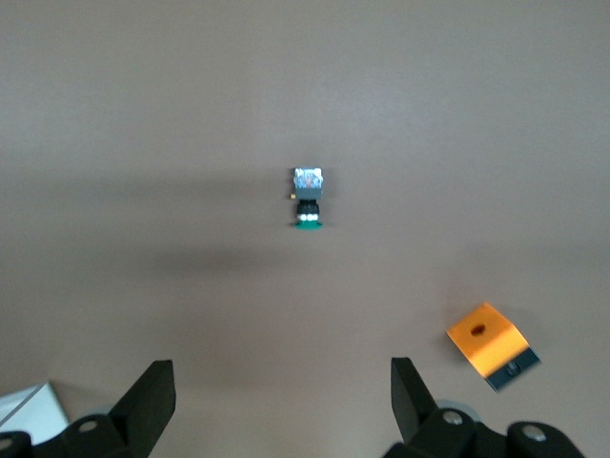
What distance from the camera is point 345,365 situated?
545 millimetres

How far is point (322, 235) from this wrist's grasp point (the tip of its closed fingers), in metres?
0.341

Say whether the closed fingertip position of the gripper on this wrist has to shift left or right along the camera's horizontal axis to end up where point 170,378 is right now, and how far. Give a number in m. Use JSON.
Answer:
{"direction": "left", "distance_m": 0.043}

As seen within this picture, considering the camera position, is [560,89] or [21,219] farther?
[21,219]

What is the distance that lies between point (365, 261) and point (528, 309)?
25.0 centimetres

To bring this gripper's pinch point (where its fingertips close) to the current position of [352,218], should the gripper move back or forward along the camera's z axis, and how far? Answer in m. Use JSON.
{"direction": "forward", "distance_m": 0.330}

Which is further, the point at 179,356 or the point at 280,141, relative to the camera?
the point at 179,356

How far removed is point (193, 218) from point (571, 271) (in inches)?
20.81

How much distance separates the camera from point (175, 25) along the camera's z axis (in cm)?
43.6

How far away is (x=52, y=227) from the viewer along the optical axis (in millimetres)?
491

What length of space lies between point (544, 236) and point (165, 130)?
52.4cm

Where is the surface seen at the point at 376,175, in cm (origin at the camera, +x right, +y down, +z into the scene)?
(9.1, -7.2, 48.1)

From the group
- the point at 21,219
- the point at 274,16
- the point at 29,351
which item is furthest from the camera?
the point at 29,351

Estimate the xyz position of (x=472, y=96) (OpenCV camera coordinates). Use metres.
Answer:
(0.207, -0.167, 0.459)

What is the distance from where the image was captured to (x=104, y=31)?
436mm

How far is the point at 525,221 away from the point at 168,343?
1.737ft

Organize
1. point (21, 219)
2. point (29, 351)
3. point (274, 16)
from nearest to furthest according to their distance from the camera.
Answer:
point (274, 16), point (21, 219), point (29, 351)

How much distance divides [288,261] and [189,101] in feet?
0.792

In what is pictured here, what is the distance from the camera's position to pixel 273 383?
21.64 inches

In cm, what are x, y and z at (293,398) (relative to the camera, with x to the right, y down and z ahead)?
(-2.2, 25.4, 55.7)

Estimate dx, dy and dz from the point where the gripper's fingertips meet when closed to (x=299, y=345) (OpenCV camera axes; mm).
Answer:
(0, 108, 372)

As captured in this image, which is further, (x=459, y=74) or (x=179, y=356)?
(x=179, y=356)

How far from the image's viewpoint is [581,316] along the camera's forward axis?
0.531m

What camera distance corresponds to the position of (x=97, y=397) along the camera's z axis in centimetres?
55.1

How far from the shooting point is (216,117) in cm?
46.1

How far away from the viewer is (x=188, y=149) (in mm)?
470

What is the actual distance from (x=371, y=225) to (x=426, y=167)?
0.104 metres
